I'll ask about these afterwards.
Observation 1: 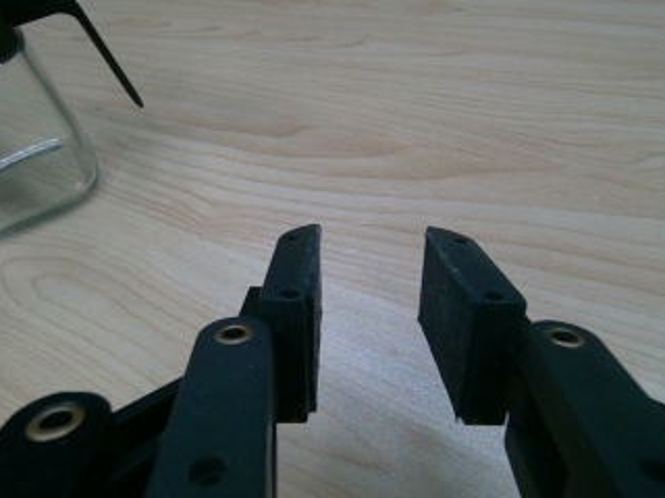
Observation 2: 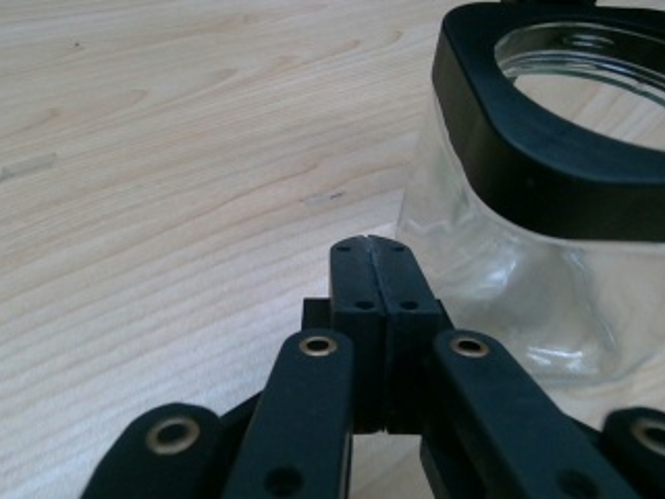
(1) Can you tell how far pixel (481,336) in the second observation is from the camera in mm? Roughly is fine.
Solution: 77 millimeters.
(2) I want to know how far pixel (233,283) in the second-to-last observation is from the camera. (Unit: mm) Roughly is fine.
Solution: 176 millimeters.
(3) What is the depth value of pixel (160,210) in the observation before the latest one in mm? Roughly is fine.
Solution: 209 millimeters.
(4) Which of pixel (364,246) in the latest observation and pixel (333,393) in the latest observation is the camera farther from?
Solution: Pixel (364,246) in the latest observation.
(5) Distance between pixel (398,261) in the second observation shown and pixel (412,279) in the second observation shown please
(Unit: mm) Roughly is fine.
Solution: 15 millimeters.
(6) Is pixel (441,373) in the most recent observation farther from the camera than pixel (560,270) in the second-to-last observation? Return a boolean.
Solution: False
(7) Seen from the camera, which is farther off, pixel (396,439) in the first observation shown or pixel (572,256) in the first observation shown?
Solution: Pixel (572,256) in the first observation shown.
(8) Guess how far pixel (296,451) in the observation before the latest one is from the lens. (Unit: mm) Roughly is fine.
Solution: 131 millimeters.
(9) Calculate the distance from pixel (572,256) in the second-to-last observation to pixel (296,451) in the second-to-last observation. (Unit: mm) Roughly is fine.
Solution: 119 millimeters.
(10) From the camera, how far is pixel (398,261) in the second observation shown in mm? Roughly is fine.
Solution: 110 millimeters.
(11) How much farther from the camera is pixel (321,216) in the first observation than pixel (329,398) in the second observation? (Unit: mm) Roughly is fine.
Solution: 132 millimeters.
